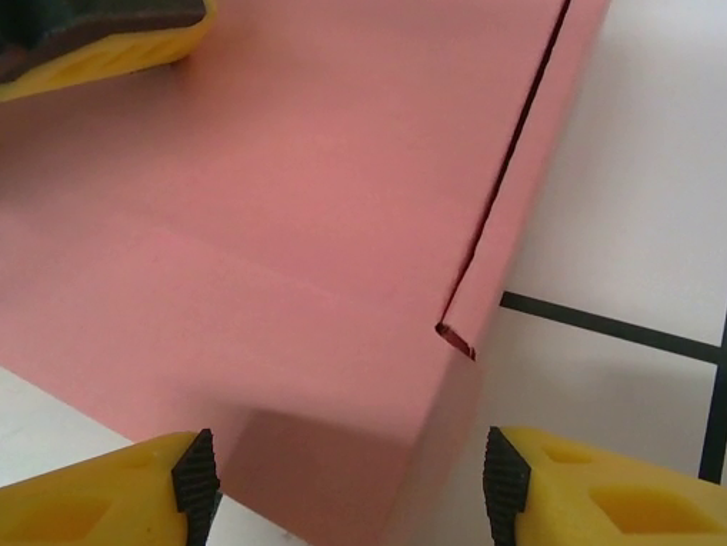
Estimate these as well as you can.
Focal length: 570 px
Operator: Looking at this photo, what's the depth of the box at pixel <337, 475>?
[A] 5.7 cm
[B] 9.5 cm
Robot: B
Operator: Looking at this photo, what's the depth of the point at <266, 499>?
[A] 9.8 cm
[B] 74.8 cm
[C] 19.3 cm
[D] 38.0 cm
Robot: A
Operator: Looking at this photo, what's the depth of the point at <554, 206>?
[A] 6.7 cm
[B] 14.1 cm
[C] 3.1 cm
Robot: B
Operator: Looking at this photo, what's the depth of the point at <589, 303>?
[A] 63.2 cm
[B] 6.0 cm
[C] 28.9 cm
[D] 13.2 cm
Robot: D
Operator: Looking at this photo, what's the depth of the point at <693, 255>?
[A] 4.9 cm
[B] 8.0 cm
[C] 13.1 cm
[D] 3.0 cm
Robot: C
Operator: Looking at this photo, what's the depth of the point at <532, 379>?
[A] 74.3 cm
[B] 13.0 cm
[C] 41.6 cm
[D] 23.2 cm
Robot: B
